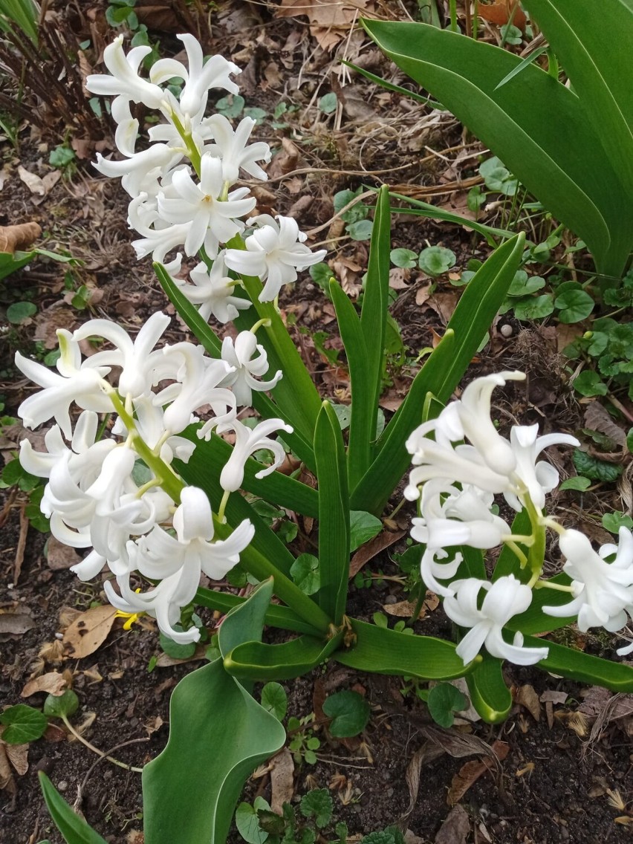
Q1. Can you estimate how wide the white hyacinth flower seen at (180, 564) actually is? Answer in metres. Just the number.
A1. 0.039

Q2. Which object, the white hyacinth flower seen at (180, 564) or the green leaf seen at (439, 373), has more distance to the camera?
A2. green leaf

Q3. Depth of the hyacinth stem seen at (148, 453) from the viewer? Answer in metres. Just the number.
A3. 0.288

